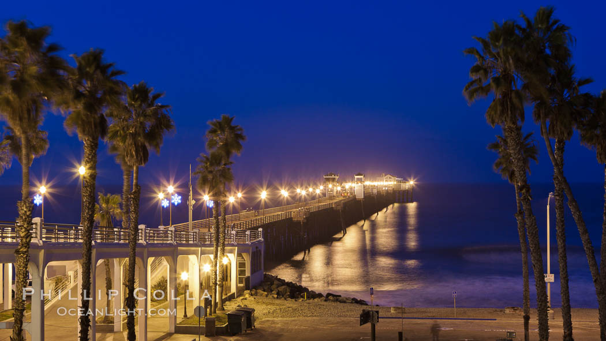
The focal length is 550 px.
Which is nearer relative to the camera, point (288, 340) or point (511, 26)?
point (511, 26)

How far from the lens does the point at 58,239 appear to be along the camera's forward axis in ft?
67.8

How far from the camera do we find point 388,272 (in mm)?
69500

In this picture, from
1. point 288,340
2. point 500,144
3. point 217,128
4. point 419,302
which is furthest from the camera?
point 419,302

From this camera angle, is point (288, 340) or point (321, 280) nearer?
point (288, 340)

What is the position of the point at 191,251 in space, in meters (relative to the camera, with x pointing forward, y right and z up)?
(31.28, -6.34, -4.62)

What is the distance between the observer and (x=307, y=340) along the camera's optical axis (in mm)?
24828

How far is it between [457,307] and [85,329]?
31.6 metres

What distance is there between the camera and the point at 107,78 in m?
18.7

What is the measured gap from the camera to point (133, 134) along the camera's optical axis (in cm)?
2261

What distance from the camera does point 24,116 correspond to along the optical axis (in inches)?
624

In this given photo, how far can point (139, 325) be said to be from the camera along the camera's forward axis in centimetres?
2366

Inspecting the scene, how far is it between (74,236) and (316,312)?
17391mm

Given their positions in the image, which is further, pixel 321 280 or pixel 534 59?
pixel 321 280

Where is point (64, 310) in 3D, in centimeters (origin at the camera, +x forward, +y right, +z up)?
(2839, -1226, -719)

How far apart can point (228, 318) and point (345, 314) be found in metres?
9.11

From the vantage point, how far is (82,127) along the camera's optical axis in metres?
18.1

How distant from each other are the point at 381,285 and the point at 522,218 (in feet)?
118

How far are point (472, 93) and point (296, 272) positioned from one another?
52.0 meters

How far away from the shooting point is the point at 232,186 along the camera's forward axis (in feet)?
120

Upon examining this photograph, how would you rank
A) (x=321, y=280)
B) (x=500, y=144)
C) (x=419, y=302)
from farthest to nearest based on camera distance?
(x=321, y=280) > (x=419, y=302) > (x=500, y=144)

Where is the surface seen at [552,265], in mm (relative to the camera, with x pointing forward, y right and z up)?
(72000, 32524, -12361)

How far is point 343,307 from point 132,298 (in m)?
18.1
